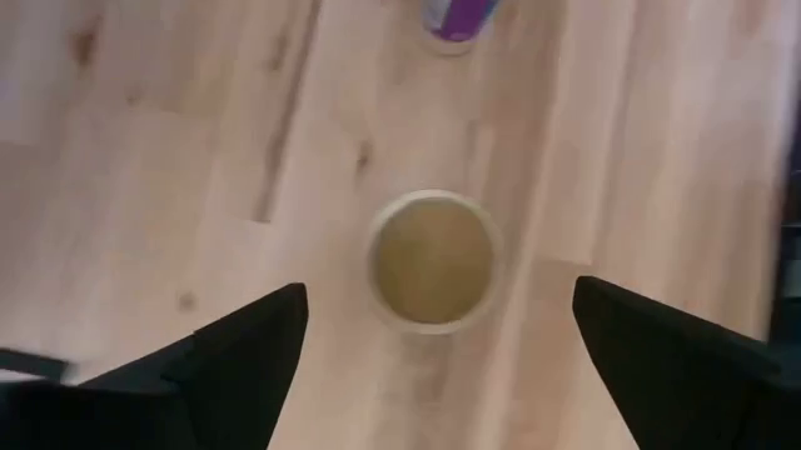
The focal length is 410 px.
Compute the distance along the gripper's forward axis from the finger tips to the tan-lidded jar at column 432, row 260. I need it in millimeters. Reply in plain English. Depth-wise, along the approach, the tan-lidded jar at column 432, row 260 lies in front of the fingers by 52 mm.
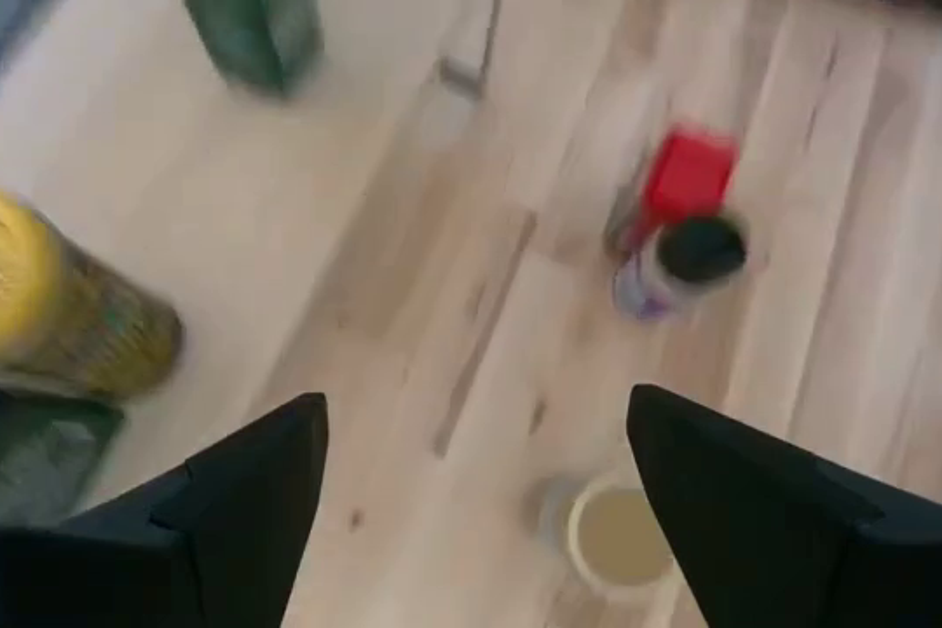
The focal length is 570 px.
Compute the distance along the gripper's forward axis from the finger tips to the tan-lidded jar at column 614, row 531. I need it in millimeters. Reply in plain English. Depth-wise, along the approach, the tan-lidded jar at column 614, row 531 lies in front of the fingers by 128 mm.
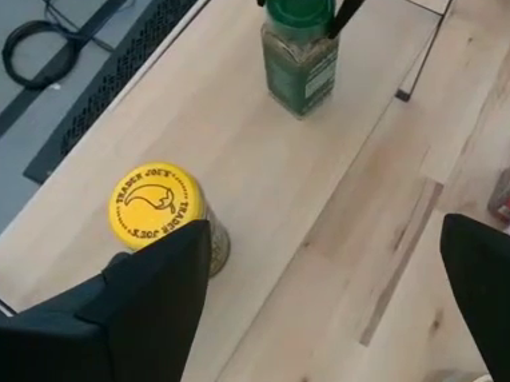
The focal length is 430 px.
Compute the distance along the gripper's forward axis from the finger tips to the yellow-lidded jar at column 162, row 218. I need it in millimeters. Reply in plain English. Depth-wise, along the approach, the yellow-lidded jar at column 162, row 218 lies in front of the fingers by 99 mm.
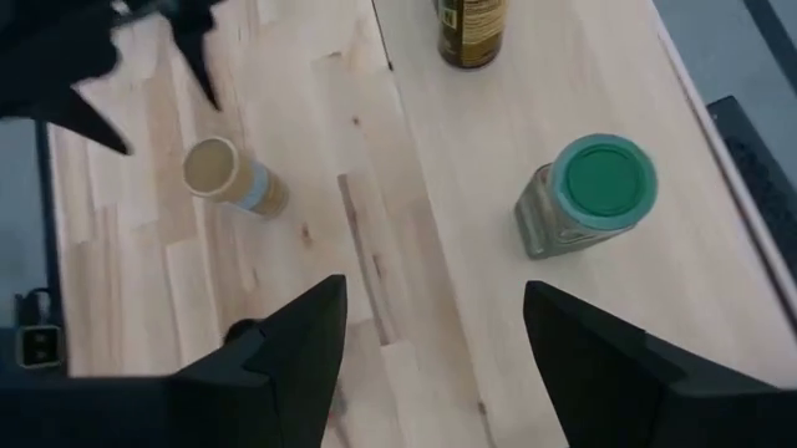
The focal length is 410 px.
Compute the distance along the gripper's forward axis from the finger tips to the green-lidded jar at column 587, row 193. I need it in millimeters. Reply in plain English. Depth-wise, along the approach, the green-lidded jar at column 587, row 193 lies in front of the fingers by 76 mm.
